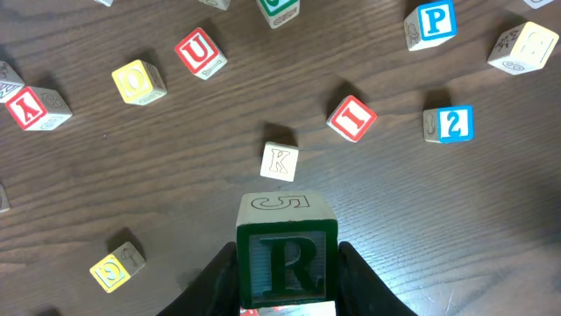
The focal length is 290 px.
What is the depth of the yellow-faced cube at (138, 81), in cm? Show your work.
Physical size ≈ 3.9 cm
Edges: (129, 63), (149, 103)
Size in pixels = √((149 − 129)² + (103 − 63)²) = 45 px
Distance from the camera = focal length × physical size ÷ size in pixels = 290 × 3.9 ÷ 45 = 25.1 cm
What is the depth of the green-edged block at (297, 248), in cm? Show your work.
Physical size ≈ 2.8 cm
Edges: (237, 251), (337, 247)
Size in pixels = √((337 − 237)² + (251 − 247)²) = 100 px
Distance from the camera = focal length × physical size ÷ size in pixels = 290 × 2.8 ÷ 100 = 8.1 cm
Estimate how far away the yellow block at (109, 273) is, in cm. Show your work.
Physical size ≈ 3.0 cm
Edges: (100, 261), (119, 286)
Size in pixels = √((119 − 100)² + (286 − 261)²) = 31 px
Distance from the camera = focal length × physical size ÷ size in pixels = 290 × 3.0 ÷ 31 = 28.1 cm
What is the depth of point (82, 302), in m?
0.308
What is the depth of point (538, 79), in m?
0.263
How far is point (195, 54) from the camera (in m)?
0.244
